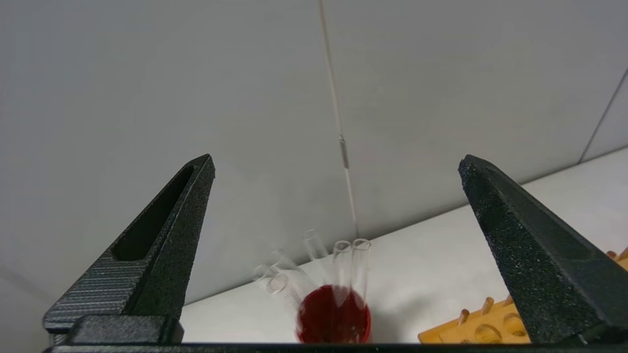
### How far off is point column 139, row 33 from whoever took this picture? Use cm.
Depth: 26.2 cm.

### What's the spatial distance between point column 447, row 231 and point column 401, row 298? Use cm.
I'd say 13.4 cm.

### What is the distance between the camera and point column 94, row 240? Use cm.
Approximately 37.8 cm.

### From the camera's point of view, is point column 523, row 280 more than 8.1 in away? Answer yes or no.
no

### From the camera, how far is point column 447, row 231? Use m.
Its depth is about 0.489 m.

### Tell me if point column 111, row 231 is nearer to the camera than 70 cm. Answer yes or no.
yes

